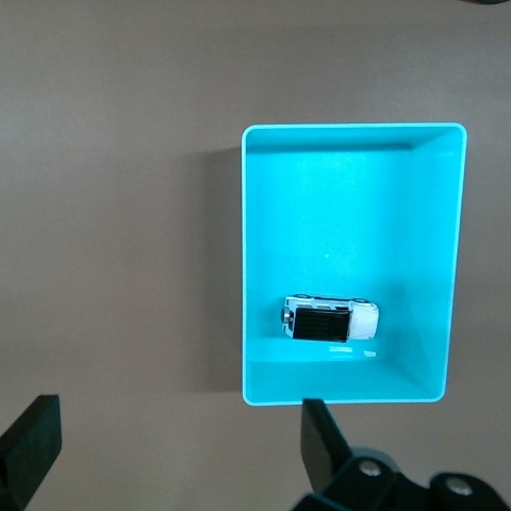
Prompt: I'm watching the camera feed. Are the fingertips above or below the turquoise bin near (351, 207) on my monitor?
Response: below

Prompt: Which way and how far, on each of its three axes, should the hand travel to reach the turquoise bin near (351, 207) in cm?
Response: 19.8 centimetres right, 8.1 centimetres up, 38.4 centimetres forward

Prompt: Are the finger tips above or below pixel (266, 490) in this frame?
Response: above

